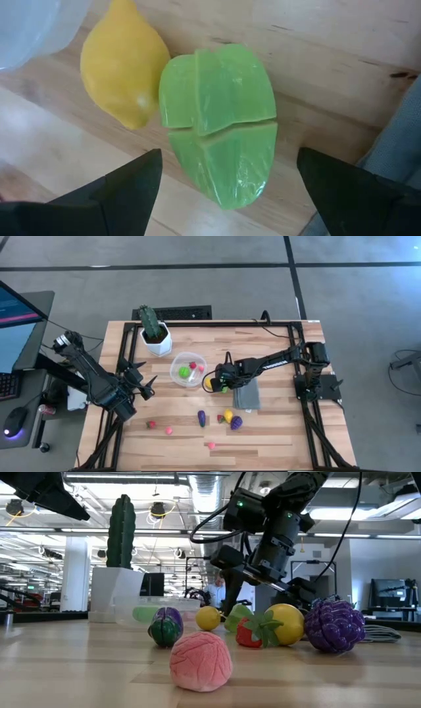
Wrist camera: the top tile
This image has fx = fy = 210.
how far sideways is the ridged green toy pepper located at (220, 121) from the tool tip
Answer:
The left/right gap between the gripper fingers and the ridged green toy pepper located at (220, 121) measures 0.3 inches to the left.
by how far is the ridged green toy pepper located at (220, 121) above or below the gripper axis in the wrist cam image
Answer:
Aligning the fingers with the ridged green toy pepper located at (220, 121), as seen in the wrist camera, takes a vertical move of 1.0 inches up.
